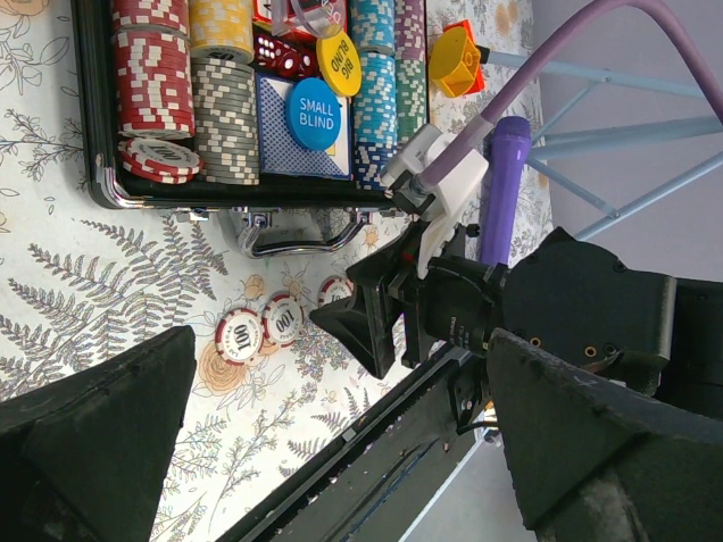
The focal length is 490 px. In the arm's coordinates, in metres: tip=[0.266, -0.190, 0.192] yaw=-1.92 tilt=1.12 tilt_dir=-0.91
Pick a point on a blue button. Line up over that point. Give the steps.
Blue button: pixel (312, 99)
Where the gripper would land: (95, 306)
Error right in the picture ≈ 0.130 m
Error up in the picture ≈ 0.140 m
Picture right, in the arm's axes = (cos(yaw), sin(yaw)) = (cos(-1.92), sin(-1.92)) = (-0.342, -0.940)
Picture up, in the arm's axes = (-sin(yaw), cos(yaw)) = (0.940, -0.342)
Move = error right × picture right + error up × picture up = 0.130 × (-0.342, -0.940) + 0.140 × (0.940, -0.342) = (0.087, -0.170) m
Goal = tip + move = (0.266, -0.190) + (0.087, -0.170) = (0.353, -0.360) m
Distance to move = √(0.087² + (-0.170)²) = 0.191 m
Already lined up (within 0.02 m)? 0.191 ≥ 0.02, so no
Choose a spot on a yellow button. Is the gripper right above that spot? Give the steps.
Yellow button: pixel (339, 61)
Where the gripper would land: (95, 306)
Error right in the picture ≈ 0.152 m
Error up in the picture ≈ 0.172 m
Picture right, in the arm's axes = (cos(yaw), sin(yaw)) = (cos(-1.92), sin(-1.92)) = (-0.342, -0.940)
Picture up, in the arm's axes = (-sin(yaw), cos(yaw)) = (0.940, -0.342)
Move = error right × picture right + error up × picture up = 0.152 × (-0.342, -0.940) + 0.172 × (0.940, -0.342) = (0.110, -0.202) m
Goal = tip + move = (0.266, -0.190) + (0.110, -0.202) = (0.376, -0.392) m
Distance to move = √(0.110² + (-0.202)²) = 0.230 m
Lined up (within 0.02 m)? 0.230 ≥ 0.02, so no
